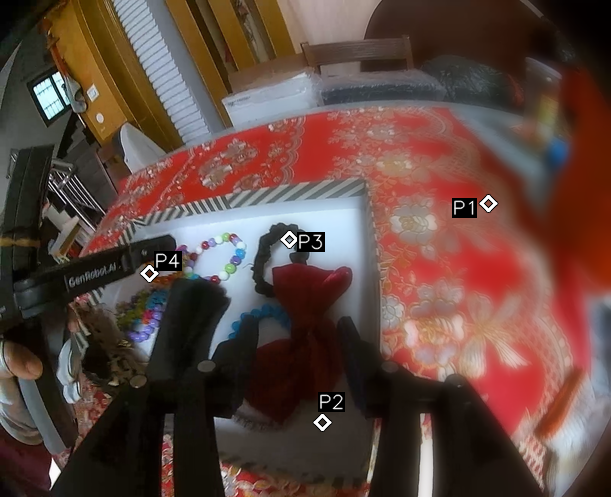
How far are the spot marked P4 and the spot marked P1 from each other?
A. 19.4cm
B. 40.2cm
B
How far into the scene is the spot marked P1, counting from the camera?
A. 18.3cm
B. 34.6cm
A
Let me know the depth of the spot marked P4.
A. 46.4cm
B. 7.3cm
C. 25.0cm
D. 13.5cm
C
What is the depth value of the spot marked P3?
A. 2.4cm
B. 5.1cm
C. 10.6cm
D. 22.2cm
D
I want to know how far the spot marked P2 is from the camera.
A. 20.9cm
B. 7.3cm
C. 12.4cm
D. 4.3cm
C
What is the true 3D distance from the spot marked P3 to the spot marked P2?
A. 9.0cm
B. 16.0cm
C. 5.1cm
B
